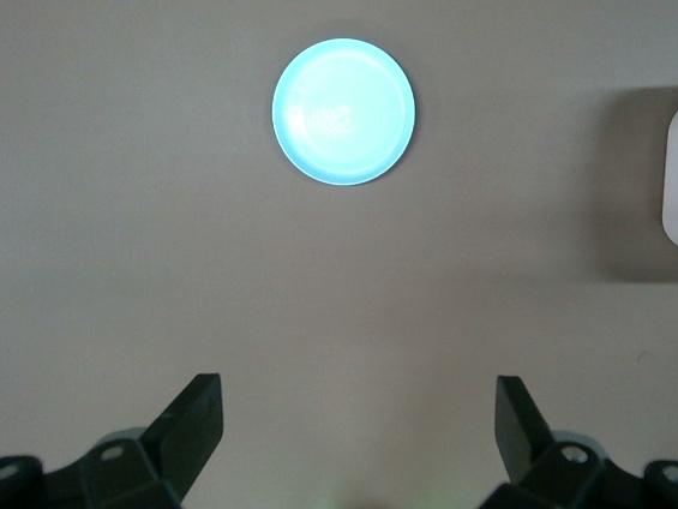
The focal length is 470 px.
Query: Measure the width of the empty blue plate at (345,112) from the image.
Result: 18.7 cm
